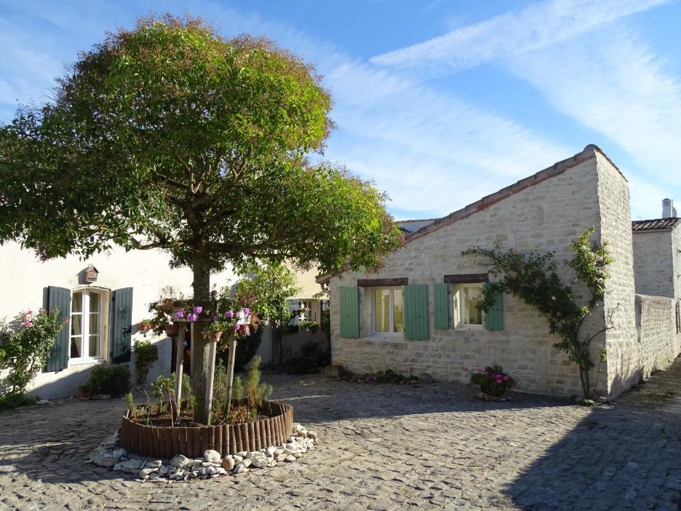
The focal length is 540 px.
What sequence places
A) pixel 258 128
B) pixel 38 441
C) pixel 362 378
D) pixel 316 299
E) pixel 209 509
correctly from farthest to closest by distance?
pixel 316 299 > pixel 362 378 > pixel 38 441 > pixel 258 128 > pixel 209 509

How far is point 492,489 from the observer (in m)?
4.79

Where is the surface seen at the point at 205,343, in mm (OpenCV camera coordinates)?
(-1511, 983, 6033)

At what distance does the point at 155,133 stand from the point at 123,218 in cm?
83

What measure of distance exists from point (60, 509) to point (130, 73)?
3.70 metres

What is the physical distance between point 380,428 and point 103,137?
483 cm

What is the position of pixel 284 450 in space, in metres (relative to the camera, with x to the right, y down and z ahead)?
(-0.60, 2.07, 5.68)

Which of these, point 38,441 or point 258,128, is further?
point 38,441

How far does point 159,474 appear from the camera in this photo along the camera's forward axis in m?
5.09

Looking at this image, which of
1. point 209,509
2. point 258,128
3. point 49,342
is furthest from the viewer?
point 49,342

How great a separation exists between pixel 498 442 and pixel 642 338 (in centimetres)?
734

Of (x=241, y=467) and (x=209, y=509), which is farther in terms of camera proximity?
(x=241, y=467)

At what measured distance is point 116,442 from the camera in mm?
5882

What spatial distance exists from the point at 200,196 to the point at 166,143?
1.22 m

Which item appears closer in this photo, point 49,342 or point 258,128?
point 258,128

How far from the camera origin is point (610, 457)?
19.1ft

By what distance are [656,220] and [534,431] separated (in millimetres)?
14684

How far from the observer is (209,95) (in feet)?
16.6

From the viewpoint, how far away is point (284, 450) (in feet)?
18.6

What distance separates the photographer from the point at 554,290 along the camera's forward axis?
362 inches

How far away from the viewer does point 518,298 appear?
993cm

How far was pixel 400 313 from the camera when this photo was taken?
39.4 feet

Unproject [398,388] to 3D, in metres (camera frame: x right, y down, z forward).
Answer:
(1.14, 2.61, 10.57)
